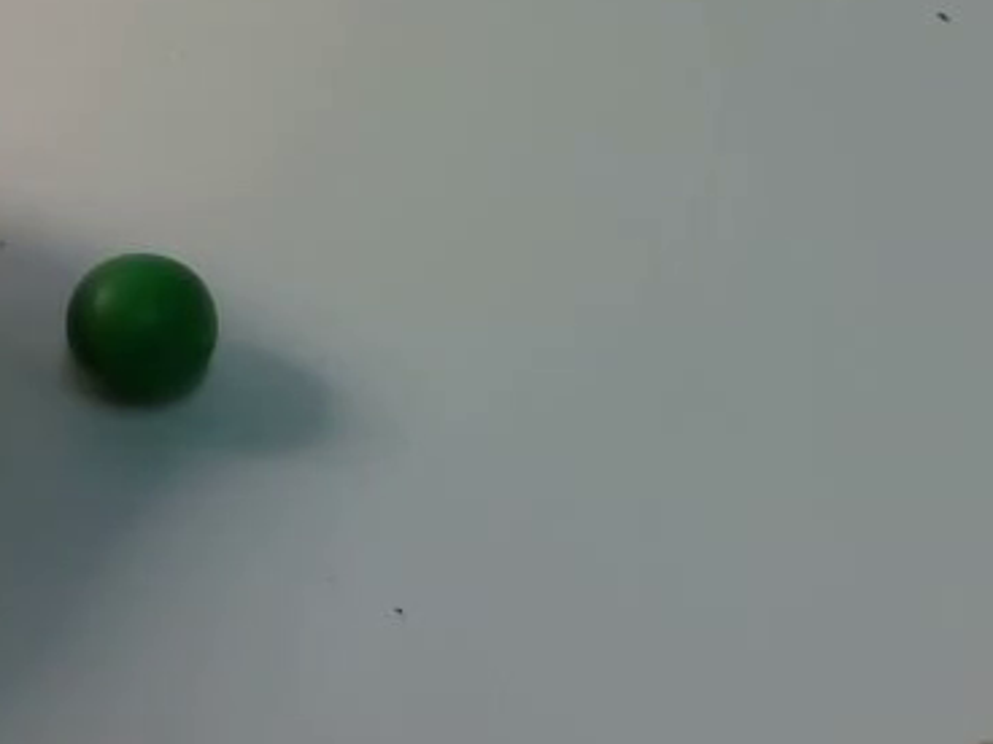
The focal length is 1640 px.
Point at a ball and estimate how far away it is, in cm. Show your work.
Position in the image: (141, 327)
Endpoints: (66, 330), (217, 330)
Size in the image = 217 - 66 = 151 px
Real size ≈ 4.4 cm
Distance = focal length · real size / size in the image = 1640 · 4.4 / 151 = 47.8 cm
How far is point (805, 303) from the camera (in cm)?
55.2
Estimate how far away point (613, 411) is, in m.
0.51
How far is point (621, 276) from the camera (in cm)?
55.5
